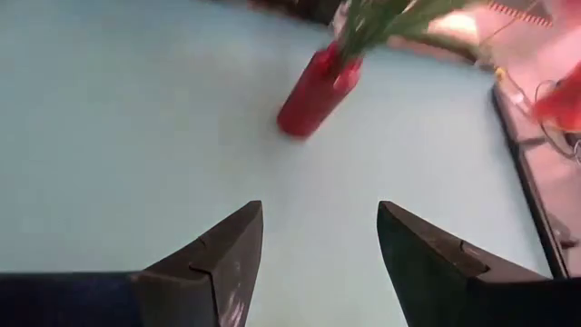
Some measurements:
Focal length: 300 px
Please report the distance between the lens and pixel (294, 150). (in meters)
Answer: I'd say 0.367 m.
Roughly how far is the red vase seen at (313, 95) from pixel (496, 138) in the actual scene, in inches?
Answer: I'd say 15.4 in.
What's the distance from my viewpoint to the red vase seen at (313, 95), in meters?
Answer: I'd say 0.304 m.
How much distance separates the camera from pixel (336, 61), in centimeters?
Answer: Looks like 27.0 cm.
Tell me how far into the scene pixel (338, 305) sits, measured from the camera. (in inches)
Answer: Roughly 12.5 in from the viewpoint.
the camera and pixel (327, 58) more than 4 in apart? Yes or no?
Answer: Yes
